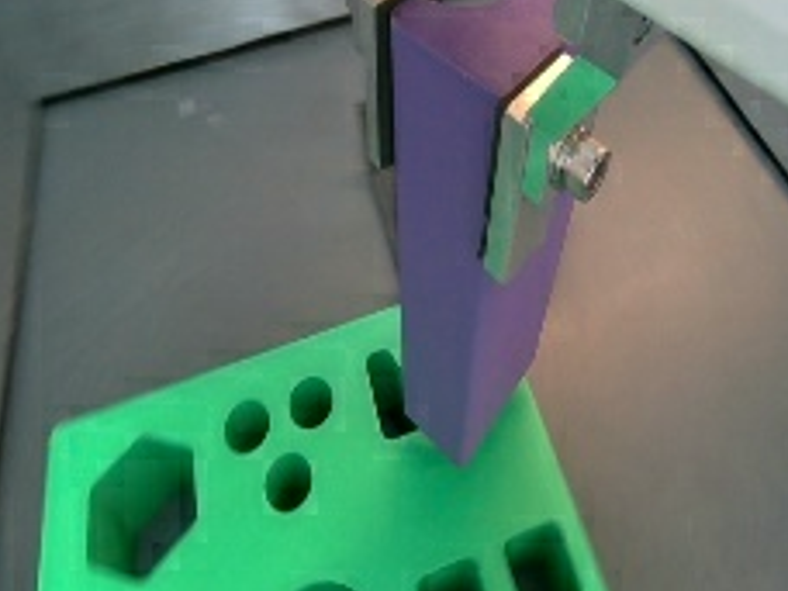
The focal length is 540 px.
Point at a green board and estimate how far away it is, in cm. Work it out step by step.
Location: (195, 533)
Edge pixels: (46, 523), (578, 523)
Span in the image = 578 − 46 = 532 px
Physical span ≈ 24.0 cm
Depth = focal length × physical span ÷ span in the image = 540 × 24.0 ÷ 532 = 24.4 cm
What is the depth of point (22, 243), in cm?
38.0
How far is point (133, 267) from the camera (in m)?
0.37
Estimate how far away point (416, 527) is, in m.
0.24
